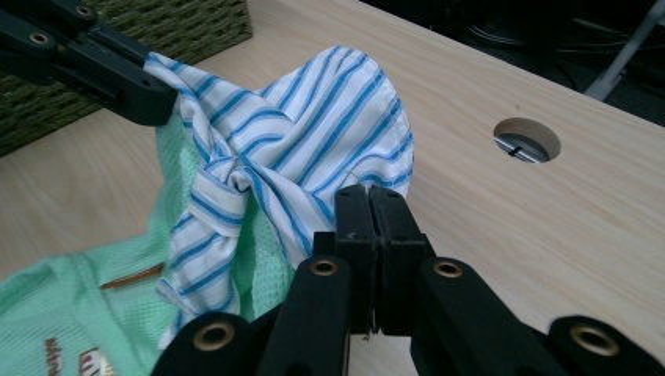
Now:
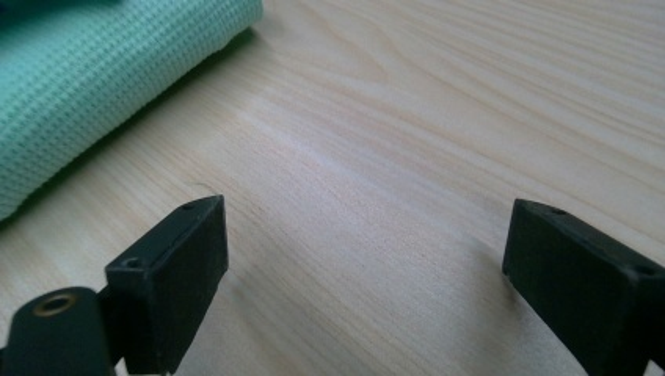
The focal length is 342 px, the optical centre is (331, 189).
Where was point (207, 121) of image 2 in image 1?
out of view
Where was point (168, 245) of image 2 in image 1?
on the gripper
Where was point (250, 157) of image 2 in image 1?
out of view
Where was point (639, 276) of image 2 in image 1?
on the gripper
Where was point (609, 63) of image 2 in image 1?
out of view
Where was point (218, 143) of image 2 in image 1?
out of view
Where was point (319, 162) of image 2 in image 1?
out of view
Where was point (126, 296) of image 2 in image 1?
on the gripper
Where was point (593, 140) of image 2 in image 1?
out of view
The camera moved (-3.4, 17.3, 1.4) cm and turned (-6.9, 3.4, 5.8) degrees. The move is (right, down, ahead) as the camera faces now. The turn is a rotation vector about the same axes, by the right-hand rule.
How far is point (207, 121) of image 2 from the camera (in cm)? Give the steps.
Same point in image 1: out of view, so can't triangulate
Estimated depth ≈ 13.6 cm
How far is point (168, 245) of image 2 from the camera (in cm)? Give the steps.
Same point in image 1: it moves with the camera, so can't triangulate
Estimated depth ≈ 6.3 cm
